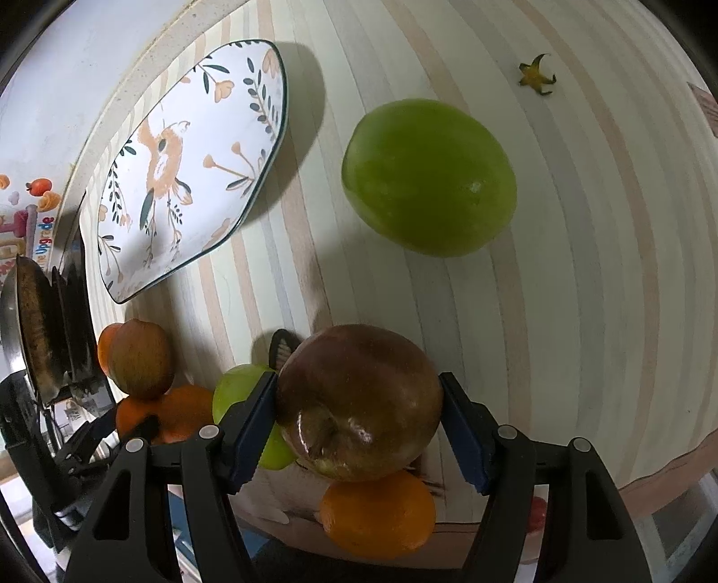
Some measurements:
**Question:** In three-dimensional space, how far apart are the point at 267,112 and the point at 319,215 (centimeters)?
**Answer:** 7.0cm

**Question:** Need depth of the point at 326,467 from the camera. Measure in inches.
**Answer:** 3.2in

